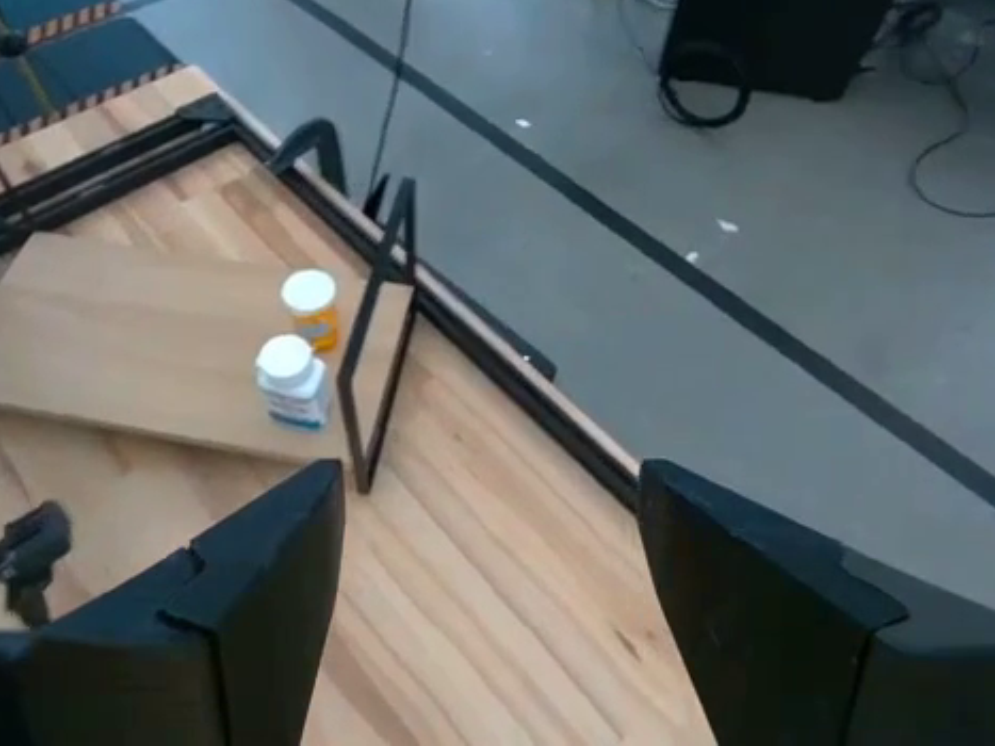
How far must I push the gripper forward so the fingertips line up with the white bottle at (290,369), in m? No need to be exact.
Approx. 0.39 m.
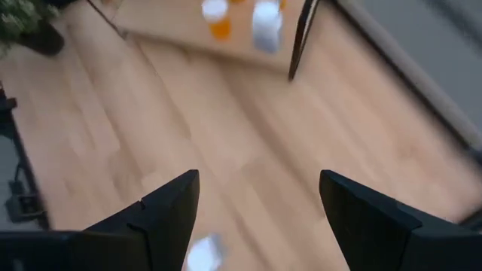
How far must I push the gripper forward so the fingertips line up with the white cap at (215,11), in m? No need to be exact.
Approx. 0.37 m.
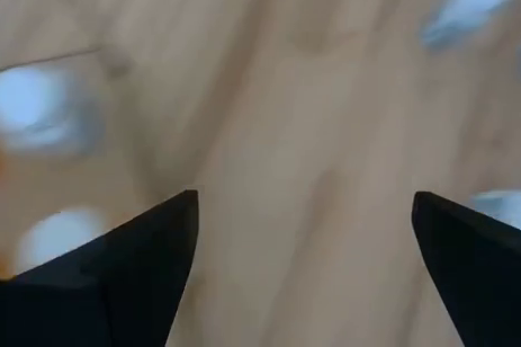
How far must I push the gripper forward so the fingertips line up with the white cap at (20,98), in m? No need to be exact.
Approx. 0.12 m.
